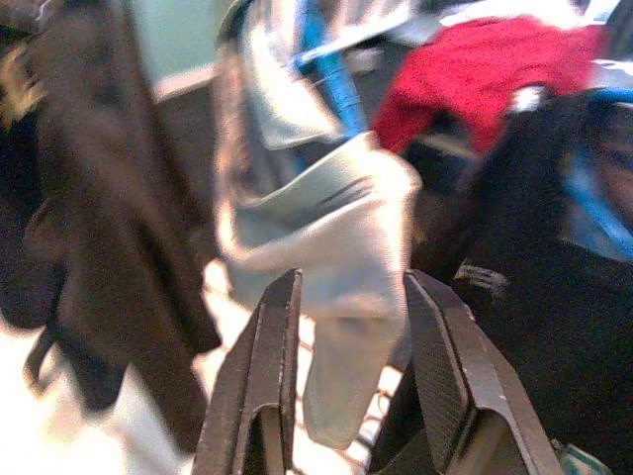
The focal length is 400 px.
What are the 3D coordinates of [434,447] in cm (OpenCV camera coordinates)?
(2.4, 4.5, 8.3)

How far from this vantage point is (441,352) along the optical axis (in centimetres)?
8.2

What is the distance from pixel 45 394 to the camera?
787mm

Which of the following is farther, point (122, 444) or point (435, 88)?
point (435, 88)

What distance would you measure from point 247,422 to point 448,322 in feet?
0.152

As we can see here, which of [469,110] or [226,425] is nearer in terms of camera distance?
[226,425]

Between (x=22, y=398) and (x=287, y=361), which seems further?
(x=22, y=398)

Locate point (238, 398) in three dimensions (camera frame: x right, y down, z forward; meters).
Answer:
(-0.014, 0.029, 0.069)

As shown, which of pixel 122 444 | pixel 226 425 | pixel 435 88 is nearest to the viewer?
pixel 226 425

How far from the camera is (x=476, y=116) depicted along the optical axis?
947 mm

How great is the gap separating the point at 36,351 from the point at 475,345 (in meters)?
0.890

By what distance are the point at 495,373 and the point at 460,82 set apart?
3.431ft

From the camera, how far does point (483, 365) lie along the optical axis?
0.246 feet

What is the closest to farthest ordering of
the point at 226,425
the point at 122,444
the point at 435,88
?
the point at 226,425, the point at 122,444, the point at 435,88

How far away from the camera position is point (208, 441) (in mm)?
65

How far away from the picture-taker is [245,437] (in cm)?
6.2

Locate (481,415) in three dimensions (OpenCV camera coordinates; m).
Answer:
(0.028, 0.032, 0.069)

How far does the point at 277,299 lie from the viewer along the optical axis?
91 mm

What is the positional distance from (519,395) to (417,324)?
2.9 centimetres

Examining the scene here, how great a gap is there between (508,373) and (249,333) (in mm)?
51

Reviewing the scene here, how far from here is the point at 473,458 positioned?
7.3cm

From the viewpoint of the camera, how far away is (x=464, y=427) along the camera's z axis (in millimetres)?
72
